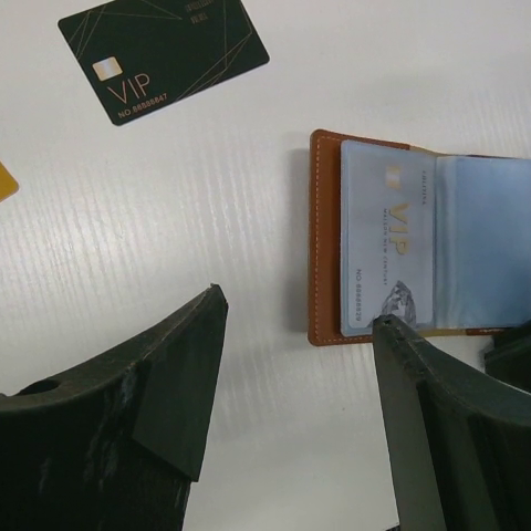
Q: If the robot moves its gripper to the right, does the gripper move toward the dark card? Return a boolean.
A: False
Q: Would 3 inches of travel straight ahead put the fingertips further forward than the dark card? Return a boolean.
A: False
